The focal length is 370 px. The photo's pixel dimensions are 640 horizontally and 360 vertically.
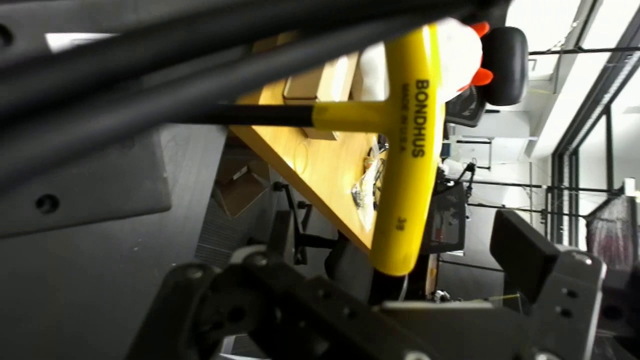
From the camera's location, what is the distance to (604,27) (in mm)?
3912

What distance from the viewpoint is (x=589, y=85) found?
181.54 inches

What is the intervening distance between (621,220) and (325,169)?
3.142m

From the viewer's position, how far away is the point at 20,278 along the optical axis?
7.84 inches

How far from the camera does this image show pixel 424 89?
0.141m

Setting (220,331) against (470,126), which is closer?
(220,331)

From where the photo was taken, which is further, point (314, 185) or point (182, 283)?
point (314, 185)

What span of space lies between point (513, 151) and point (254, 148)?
585.7 cm

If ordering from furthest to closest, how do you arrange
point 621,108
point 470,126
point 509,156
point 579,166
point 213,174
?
point 509,156 → point 579,166 → point 621,108 → point 470,126 → point 213,174

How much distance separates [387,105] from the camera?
15.0 centimetres

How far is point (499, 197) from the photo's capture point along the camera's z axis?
4983 mm

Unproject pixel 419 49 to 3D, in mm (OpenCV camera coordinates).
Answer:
(36, -49, 138)

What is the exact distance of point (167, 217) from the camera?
0.956 feet

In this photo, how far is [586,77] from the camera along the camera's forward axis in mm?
4516

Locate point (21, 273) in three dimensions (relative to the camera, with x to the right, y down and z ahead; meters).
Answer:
(-0.162, 0.050, 0.199)

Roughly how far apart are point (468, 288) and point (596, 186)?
7.474ft

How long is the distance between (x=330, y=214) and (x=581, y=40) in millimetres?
4680
